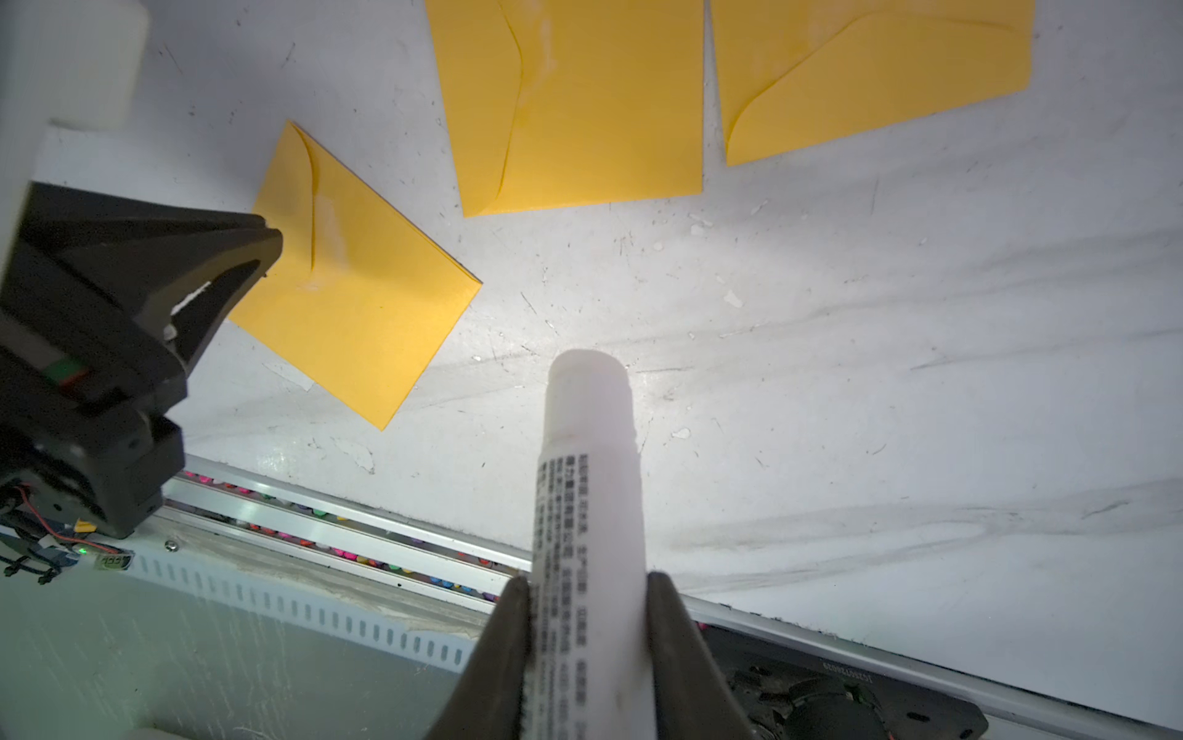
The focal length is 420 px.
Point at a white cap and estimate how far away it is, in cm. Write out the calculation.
Location: (589, 394)
Endpoints: (588, 350), (589, 443)
Size in pixels = sqrt((589 - 588)^2 + (443 - 350)^2) = 93 px
True size: about 2.3 cm
Distance from the camera = focal length * true size / size in pixels = 420 * 2.3 / 93 = 10.4 cm
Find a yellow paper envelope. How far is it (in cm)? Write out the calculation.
Location: (573, 83)
Endpoints: (445, 108), (702, 108)
Size in pixels = 702 - 445 = 257 px
True size: about 11.0 cm
Distance from the camera = focal length * true size / size in pixels = 420 * 11.0 / 257 = 18.0 cm
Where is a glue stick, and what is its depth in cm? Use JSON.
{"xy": [589, 671], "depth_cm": 6.8}
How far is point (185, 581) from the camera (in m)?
0.322
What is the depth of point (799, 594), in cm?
26.2
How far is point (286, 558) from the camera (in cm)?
30.1
